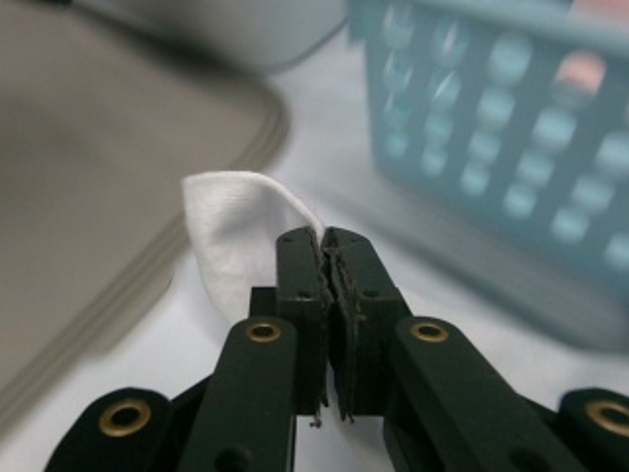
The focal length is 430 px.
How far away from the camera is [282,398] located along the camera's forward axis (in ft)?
0.179

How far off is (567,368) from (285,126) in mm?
138

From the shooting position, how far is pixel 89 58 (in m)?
0.243

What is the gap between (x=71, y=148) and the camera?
20.4 centimetres

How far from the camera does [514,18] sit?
0.092 m

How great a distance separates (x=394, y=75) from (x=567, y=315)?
0.091 meters

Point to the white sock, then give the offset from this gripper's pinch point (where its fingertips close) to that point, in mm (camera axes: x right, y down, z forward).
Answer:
(234, 231), offset (-22, -8, 5)

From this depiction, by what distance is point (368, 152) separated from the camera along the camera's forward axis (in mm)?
182

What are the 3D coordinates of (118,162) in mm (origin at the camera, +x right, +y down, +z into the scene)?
(-93, -35, 195)

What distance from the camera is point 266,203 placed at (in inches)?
4.62

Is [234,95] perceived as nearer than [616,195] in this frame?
No

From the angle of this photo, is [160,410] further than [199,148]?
No

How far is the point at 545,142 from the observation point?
11.4 centimetres

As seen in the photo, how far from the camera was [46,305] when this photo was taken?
0.159 meters

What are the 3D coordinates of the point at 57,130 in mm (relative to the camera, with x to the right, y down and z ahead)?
(-134, -55, 212)

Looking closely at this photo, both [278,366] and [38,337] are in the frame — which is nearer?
[278,366]

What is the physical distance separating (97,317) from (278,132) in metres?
0.107

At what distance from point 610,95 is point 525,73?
0.057 feet
